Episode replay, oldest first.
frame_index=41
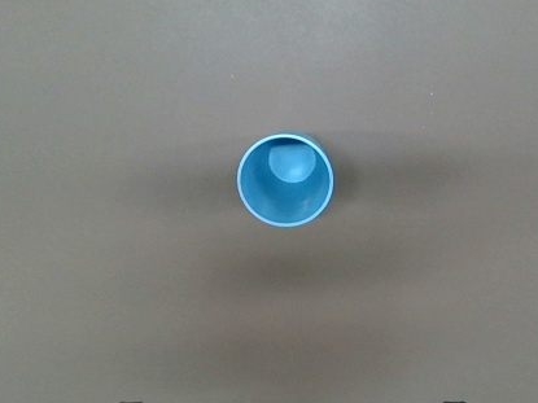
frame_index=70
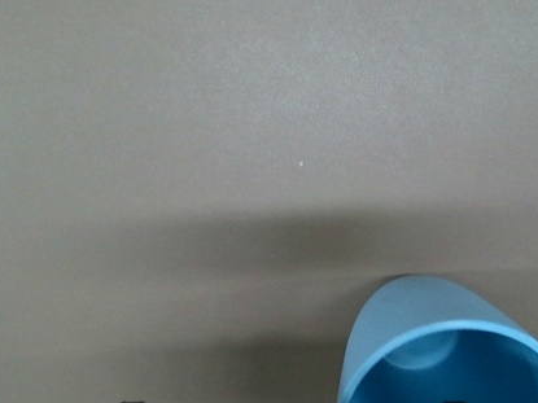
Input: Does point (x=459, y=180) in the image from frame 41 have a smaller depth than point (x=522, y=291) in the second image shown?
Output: No
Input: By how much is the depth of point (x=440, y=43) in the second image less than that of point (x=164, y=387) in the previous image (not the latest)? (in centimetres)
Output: 37.2 cm
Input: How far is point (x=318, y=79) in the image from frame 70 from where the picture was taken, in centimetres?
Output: 24.1 cm
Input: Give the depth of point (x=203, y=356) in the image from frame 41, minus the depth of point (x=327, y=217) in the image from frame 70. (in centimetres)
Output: 33.8 cm
